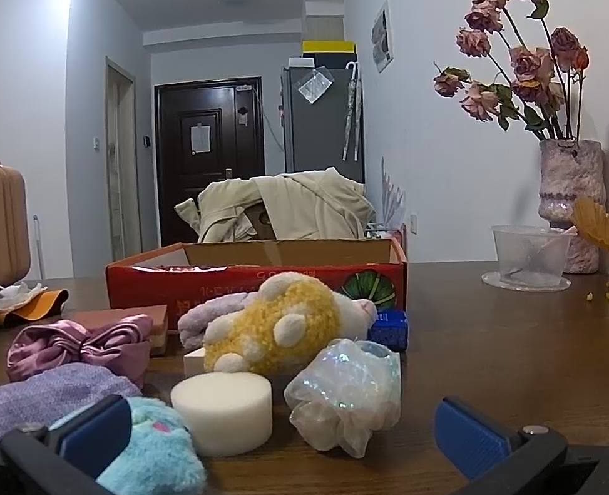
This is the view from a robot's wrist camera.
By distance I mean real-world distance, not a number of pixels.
| the point at (387, 146)–the point at (144, 245) distance | 2.82 m |
| the point at (10, 160) depth | 2.67 m |
| camera range to the point at (399, 479) | 0.21 m |
| the point at (387, 146) distance from viewpoint | 2.56 m |
| the point at (208, 76) compared to the point at (66, 233), nearer | The point at (66, 233) |
| camera-to-point at (361, 104) distance | 3.21 m |
| the point at (144, 245) range from camera | 4.43 m |
